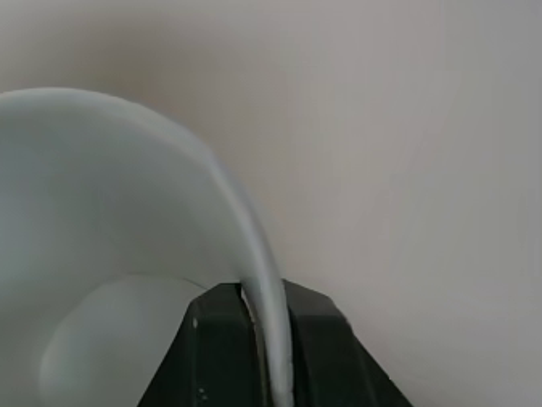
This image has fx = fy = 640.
[request] Which is the more faraway one, the point at <251, 217> or the point at <103, 309>?
[reply] the point at <103, 309>
[request] If I'm looking through this camera, how far away is the point at <324, 401>?
[reply] around 64 mm
[request] The point at <78, 304> is it farther from camera than the point at <285, 402>?
[reply] yes
[request] Seen from the camera, which is farther off, the point at <49, 312> or the point at <213, 324>?
[reply] the point at <49, 312>
[request] what's the real distance the point at <324, 401> to the point at <251, 217>
[reply] around 24 mm
[request] Estimate, in the real 3D scene, the distance from the point at <78, 304> to the point at <49, 312>.
[reply] around 7 mm
[request] What distance is there between the point at <213, 324> and the point at <103, 309>?
[reply] around 70 mm
